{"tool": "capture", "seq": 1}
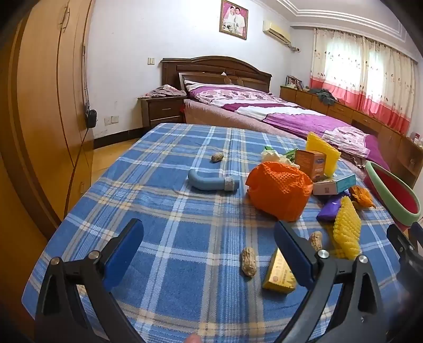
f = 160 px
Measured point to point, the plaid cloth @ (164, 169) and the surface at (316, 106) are 3.35 m apart.
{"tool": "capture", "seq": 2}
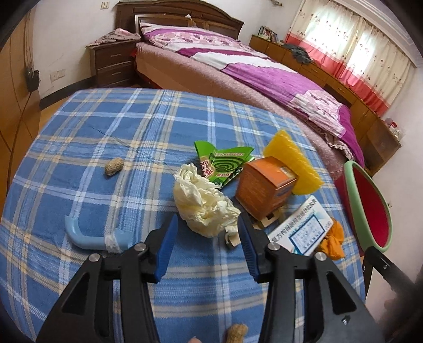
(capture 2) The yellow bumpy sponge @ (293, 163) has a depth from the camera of 0.15 m.
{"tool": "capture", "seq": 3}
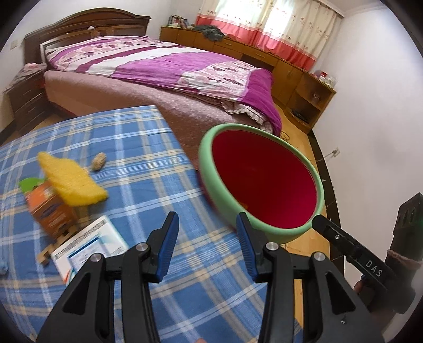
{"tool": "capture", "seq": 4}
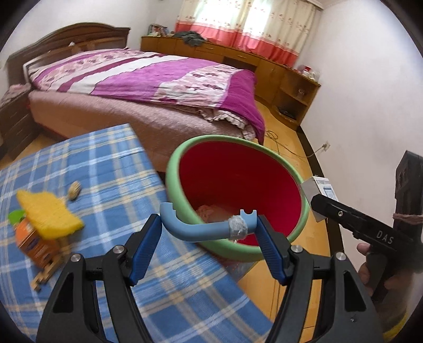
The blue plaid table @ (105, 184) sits 0.22 m from the camera.
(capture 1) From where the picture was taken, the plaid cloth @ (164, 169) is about 0.26 m away.
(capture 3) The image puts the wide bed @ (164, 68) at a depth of 0.65 m.
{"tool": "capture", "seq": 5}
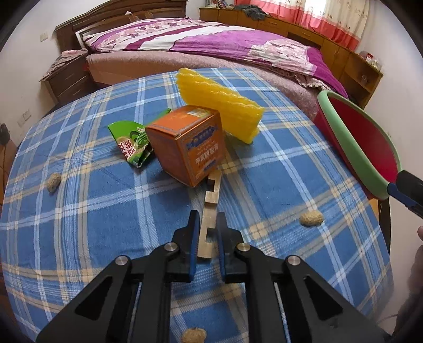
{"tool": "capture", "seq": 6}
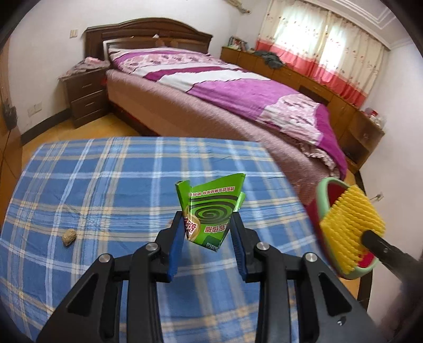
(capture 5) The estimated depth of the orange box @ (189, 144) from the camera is 0.10 m.
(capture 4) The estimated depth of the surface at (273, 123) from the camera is 2.04 m.
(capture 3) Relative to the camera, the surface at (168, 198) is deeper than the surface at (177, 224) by 0.10 m.
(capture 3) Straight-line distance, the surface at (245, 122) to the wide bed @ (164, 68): 0.48 m.
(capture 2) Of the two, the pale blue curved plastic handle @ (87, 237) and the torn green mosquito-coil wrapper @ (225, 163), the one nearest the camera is the pale blue curved plastic handle.
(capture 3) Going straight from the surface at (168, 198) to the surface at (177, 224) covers 0.10 m.
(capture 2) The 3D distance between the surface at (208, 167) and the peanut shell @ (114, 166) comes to 0.11 m.
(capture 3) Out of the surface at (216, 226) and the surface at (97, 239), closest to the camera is the surface at (97, 239).
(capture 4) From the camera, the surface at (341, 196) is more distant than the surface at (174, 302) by 0.80 m.
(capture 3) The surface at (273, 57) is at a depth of 2.07 m.
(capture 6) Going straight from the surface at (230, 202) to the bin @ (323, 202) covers 0.22 m.
